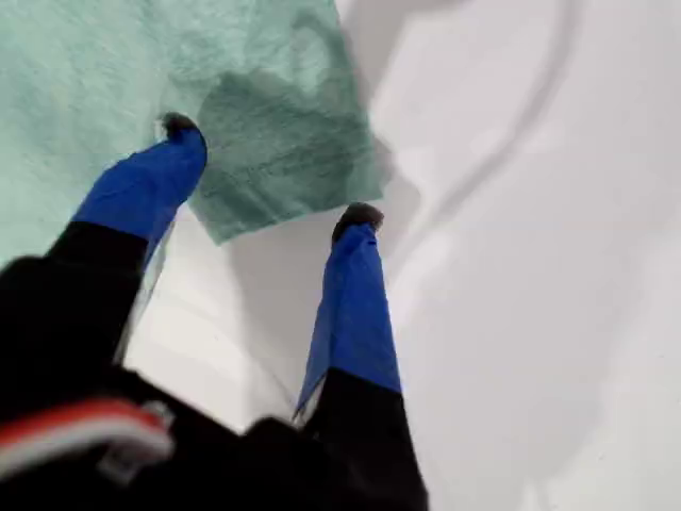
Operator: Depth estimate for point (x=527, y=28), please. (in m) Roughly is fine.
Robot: 0.15 m
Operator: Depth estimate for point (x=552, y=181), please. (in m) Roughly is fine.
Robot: 0.16 m
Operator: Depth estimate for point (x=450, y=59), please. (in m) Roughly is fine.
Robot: 0.15 m
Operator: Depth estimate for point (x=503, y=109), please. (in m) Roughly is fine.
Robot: 0.16 m
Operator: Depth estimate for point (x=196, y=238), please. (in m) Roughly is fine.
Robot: 0.21 m
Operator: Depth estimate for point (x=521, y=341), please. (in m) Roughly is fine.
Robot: 0.19 m
